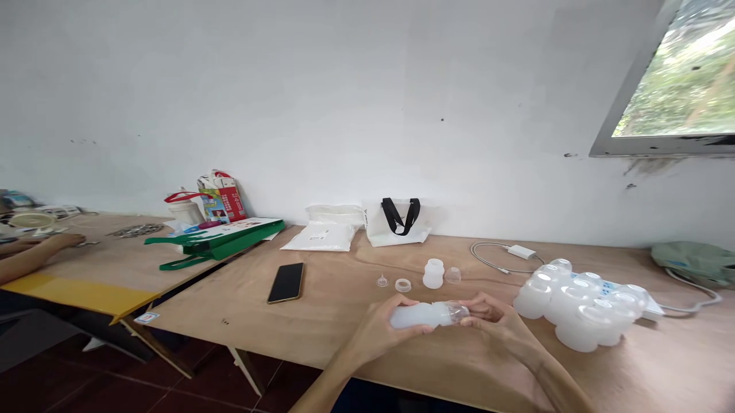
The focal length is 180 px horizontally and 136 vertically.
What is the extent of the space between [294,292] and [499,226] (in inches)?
31.78

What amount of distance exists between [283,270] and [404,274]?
386 mm

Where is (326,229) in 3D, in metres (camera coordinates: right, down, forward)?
(-0.200, 0.122, 0.794)

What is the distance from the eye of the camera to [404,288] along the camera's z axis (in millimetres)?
498

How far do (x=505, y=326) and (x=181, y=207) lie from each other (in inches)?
51.95

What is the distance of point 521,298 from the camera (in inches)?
16.13

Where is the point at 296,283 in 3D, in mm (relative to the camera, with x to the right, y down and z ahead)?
(-224, 289, 535)

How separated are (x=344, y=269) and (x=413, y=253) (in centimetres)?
26.3

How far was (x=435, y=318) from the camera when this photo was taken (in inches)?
12.02

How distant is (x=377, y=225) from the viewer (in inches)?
27.14

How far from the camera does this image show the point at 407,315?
1.026 ft

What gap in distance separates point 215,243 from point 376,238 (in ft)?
1.875

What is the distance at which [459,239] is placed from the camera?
76.1 cm

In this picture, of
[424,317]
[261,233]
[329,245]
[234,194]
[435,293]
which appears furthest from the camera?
[234,194]

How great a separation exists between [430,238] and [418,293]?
0.347 metres

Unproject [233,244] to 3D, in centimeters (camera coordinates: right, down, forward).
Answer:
(-53.3, 18.1, 70.4)

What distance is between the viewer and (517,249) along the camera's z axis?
0.661m

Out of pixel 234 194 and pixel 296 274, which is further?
pixel 234 194

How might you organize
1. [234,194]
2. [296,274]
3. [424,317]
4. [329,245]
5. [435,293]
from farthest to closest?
[234,194]
[329,245]
[296,274]
[435,293]
[424,317]

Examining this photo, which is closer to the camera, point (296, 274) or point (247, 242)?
point (296, 274)

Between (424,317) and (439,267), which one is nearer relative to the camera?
(424,317)

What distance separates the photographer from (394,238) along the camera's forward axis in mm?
715

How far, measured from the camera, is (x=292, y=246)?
720 millimetres
